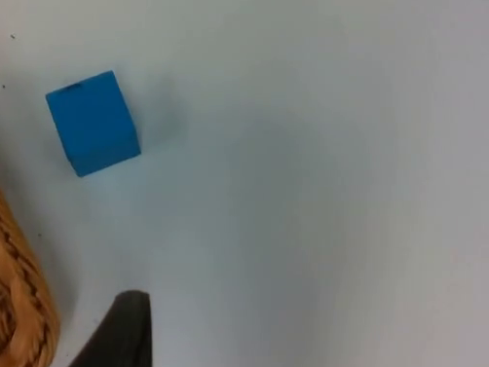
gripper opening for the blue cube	49mm
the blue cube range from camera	399mm
